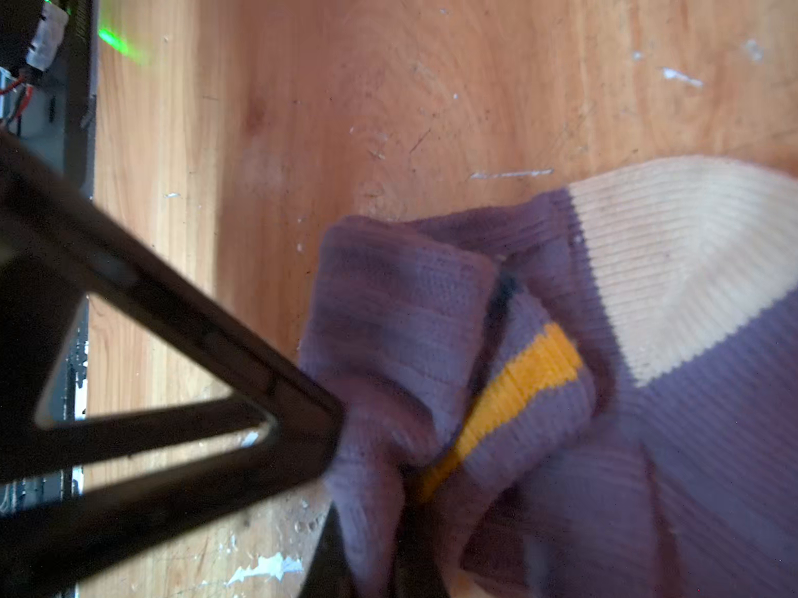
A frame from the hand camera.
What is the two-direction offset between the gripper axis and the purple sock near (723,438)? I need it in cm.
7.3 cm to the right, then 3.2 cm up.
